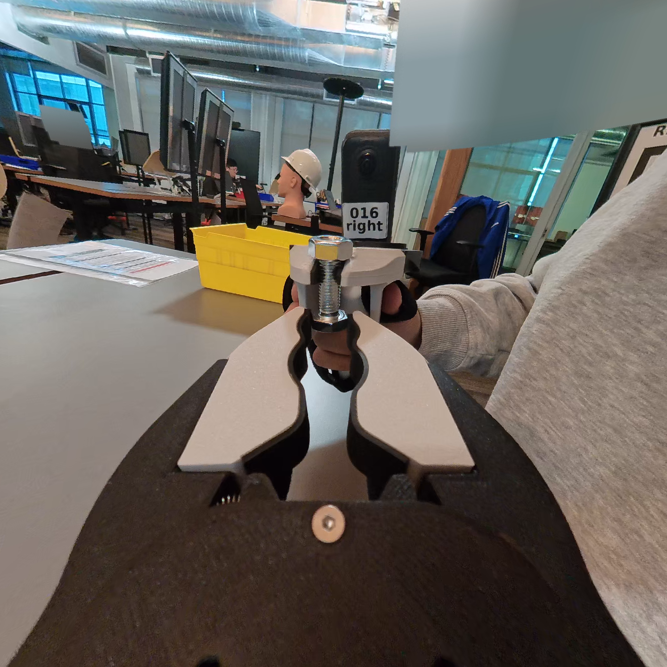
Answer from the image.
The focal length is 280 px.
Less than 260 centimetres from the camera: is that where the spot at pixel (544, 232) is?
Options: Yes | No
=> No
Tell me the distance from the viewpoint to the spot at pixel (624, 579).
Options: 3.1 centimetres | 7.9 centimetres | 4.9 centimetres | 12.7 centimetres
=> 12.7 centimetres
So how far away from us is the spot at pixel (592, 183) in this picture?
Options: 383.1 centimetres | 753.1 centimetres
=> 383.1 centimetres
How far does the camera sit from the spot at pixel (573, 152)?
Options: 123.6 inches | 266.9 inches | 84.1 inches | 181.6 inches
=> 123.6 inches
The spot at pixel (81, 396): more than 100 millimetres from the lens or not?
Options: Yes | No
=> Yes
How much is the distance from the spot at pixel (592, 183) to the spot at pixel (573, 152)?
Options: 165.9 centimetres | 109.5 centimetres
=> 109.5 centimetres
